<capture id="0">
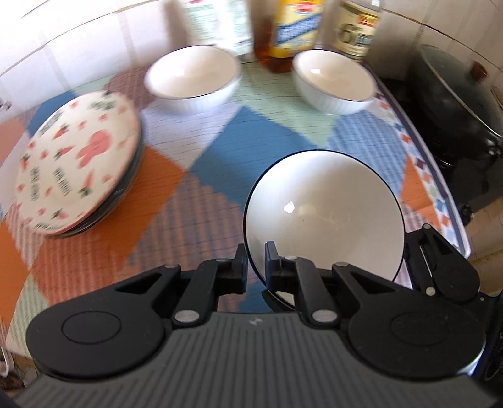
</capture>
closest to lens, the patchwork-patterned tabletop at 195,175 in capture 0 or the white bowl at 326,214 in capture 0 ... the white bowl
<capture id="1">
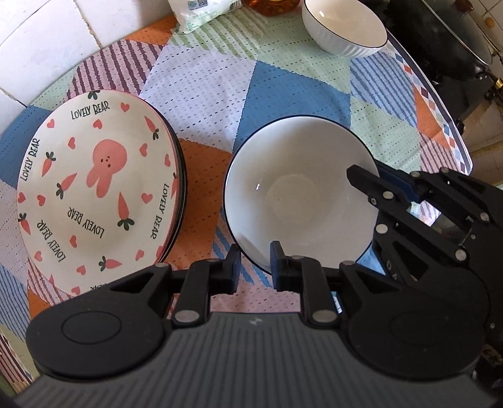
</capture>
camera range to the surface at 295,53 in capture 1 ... 25.9 cm
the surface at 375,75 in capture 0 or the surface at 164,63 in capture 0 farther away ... the surface at 375,75 in capture 0
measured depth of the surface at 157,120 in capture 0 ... 28.9 cm
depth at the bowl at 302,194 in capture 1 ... 18.8 cm
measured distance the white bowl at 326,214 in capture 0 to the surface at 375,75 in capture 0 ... 36.9 cm
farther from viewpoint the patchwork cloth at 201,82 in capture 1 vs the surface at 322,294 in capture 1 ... the patchwork cloth at 201,82 in capture 1
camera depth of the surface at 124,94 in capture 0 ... 30.8 cm
